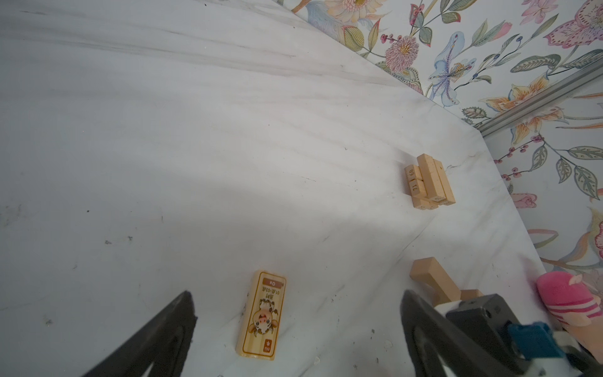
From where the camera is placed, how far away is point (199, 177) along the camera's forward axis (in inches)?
8.33

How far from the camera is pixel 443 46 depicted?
1.806 feet

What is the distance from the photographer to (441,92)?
2.181 ft

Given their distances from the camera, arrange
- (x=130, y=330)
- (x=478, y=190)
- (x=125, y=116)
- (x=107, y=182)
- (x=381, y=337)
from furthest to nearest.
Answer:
(x=478, y=190) > (x=381, y=337) > (x=125, y=116) > (x=107, y=182) > (x=130, y=330)

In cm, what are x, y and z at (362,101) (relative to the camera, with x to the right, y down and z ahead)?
(12.7, -15.3, 42.4)

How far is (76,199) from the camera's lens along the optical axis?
161 mm

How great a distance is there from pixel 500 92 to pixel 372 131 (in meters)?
0.584

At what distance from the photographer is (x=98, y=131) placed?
0.609ft

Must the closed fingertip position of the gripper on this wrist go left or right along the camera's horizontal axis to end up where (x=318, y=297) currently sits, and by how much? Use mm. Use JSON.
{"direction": "right", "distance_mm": 21}

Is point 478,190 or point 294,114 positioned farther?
point 478,190

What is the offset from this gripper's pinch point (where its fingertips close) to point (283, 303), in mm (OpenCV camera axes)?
(-13, 50, 94)

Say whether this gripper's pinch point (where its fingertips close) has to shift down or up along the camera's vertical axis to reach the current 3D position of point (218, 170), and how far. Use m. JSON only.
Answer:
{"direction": "up", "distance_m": 0.063}

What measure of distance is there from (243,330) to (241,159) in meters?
0.155

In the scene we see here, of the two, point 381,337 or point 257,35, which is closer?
point 381,337

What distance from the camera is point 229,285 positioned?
18.7cm

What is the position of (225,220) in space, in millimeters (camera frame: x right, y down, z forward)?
(-72, 35, 207)

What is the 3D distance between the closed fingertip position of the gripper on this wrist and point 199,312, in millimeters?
118

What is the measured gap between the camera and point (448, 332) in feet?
0.226

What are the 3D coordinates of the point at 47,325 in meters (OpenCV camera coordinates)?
(-0.156, 0.083, 0.132)

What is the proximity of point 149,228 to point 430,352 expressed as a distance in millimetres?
200

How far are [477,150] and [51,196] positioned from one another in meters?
0.868

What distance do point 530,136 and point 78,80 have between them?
3.433ft

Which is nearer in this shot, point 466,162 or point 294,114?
point 294,114

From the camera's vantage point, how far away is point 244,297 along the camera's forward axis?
189 millimetres

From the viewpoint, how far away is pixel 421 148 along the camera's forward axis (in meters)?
0.466

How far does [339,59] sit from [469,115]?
58.5 cm

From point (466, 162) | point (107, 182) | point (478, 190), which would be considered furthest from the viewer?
point (466, 162)
